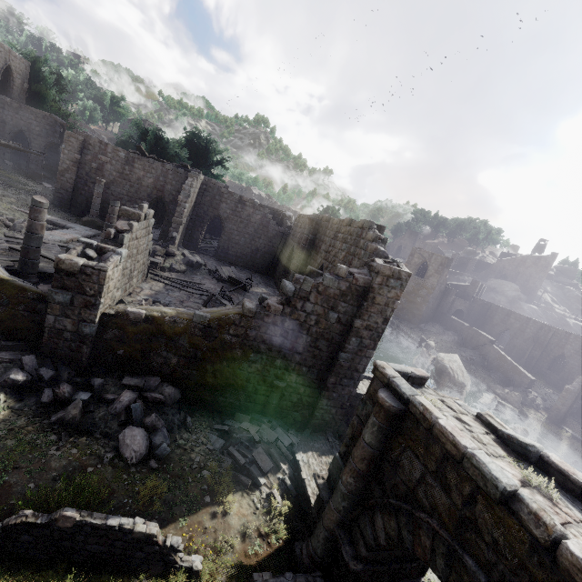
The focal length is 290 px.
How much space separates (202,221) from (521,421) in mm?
36211

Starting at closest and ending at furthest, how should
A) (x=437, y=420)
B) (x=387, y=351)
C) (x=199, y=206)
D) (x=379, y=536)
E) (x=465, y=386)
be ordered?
(x=437, y=420)
(x=379, y=536)
(x=199, y=206)
(x=465, y=386)
(x=387, y=351)

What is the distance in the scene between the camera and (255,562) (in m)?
7.18

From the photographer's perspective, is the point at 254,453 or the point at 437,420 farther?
the point at 254,453

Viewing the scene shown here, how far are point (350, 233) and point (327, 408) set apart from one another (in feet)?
26.6

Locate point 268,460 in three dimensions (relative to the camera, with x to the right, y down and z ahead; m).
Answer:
(-0.73, 5.59, 9.59)

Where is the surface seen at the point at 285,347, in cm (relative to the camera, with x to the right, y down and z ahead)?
(-22, 216, 1105)

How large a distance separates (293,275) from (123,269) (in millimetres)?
11117

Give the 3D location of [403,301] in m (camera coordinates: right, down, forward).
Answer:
(18.24, 1.70, 47.25)

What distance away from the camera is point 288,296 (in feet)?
34.2

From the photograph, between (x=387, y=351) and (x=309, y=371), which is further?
(x=387, y=351)

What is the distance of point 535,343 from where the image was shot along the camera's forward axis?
39875 mm

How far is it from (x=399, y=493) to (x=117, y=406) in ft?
25.9

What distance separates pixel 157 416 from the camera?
881cm

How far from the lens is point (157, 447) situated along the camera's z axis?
8375mm

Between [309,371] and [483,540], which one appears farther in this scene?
[309,371]

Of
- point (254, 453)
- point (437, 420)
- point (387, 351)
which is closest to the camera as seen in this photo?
point (437, 420)

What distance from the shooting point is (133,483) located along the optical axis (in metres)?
7.43

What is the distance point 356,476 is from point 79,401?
25.3 ft

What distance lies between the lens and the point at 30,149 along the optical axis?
75.7 ft

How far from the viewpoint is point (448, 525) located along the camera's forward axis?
4.79 metres

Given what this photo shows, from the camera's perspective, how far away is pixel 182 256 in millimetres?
21531

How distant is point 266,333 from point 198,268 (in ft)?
42.9
